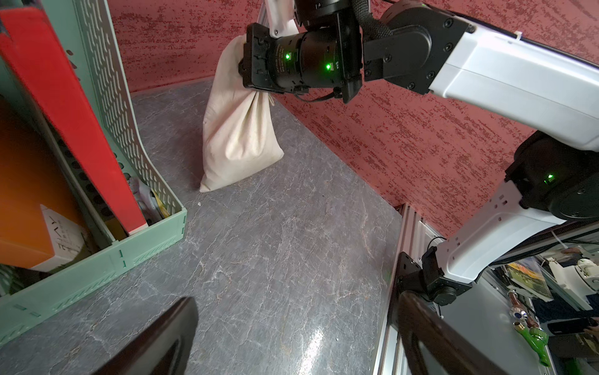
**Going by depth from the camera, is pixel (541, 97) the nearer one relative to pixel (544, 18)? (yes/no)**
yes

**How far back from the lens is pixel (313, 222)? (in m)**
about 0.507 m

**Work out how much farther pixel (108, 59) lies from the camera than pixel (474, 32) does. (in m)**
about 0.087 m

